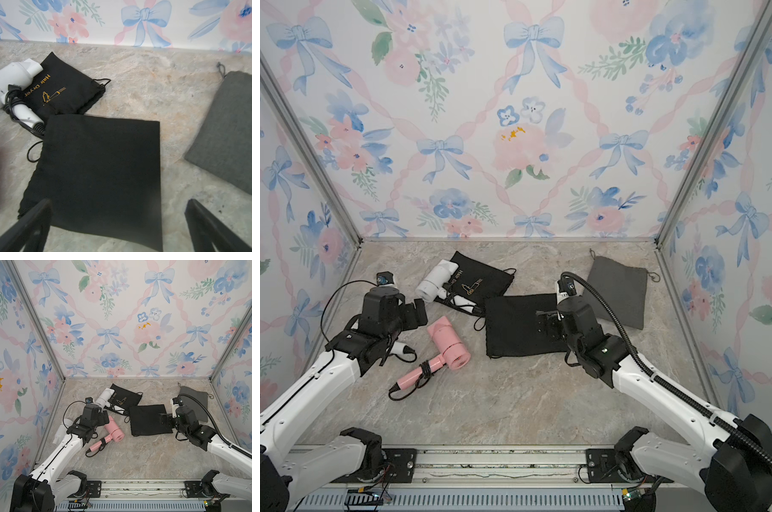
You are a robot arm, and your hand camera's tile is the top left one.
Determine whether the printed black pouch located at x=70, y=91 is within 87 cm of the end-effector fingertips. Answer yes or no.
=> yes
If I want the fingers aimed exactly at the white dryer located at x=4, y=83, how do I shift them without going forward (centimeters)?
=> 31.2 cm to the left and 1.5 cm up to line up with the white dryer located at x=4, y=83.
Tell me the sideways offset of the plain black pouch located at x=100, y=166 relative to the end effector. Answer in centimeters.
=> 4.5 cm to the left.
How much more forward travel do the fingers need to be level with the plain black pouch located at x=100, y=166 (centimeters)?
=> Roughly 16.3 cm ahead of the tips.
